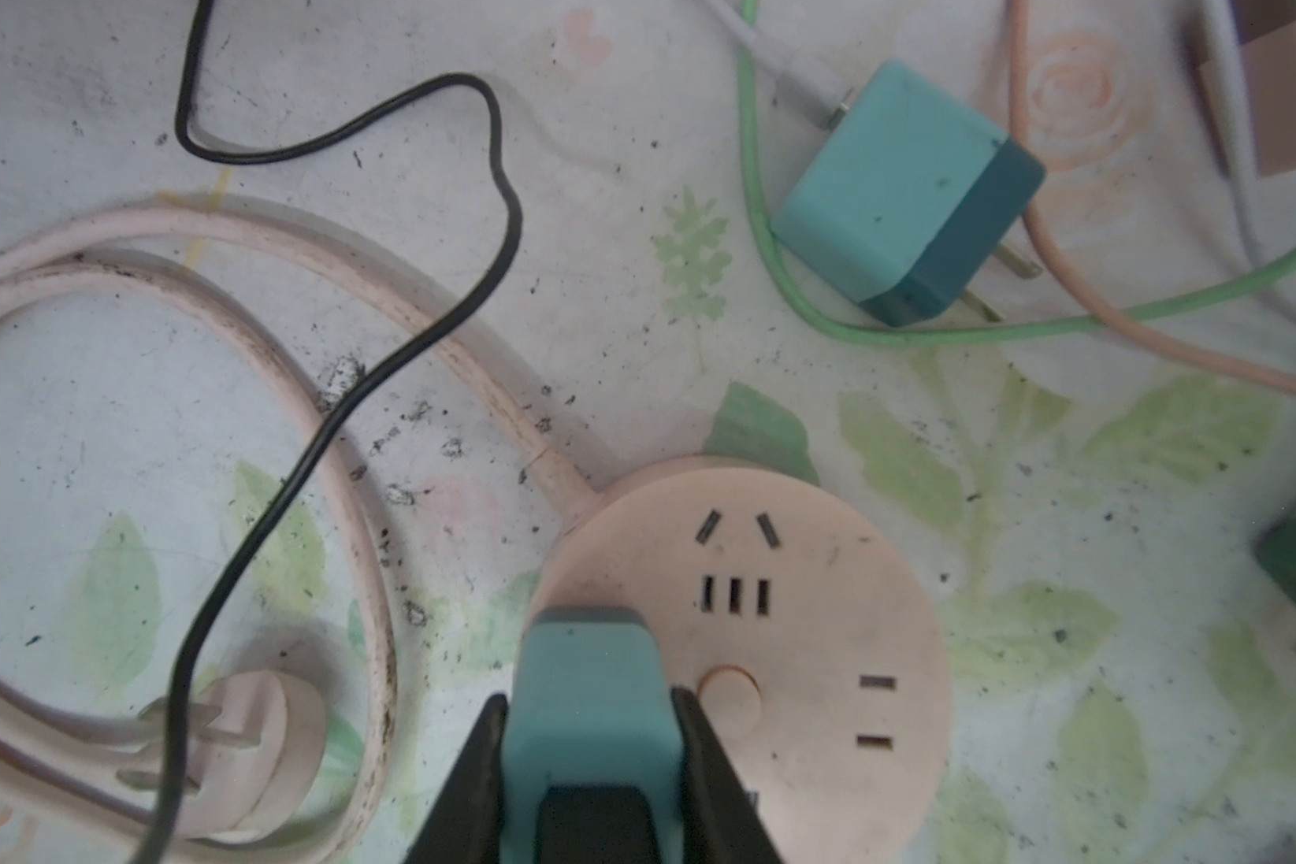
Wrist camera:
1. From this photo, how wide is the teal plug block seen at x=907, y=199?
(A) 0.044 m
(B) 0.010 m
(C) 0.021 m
A
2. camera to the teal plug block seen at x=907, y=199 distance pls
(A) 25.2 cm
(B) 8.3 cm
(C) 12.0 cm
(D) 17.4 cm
C
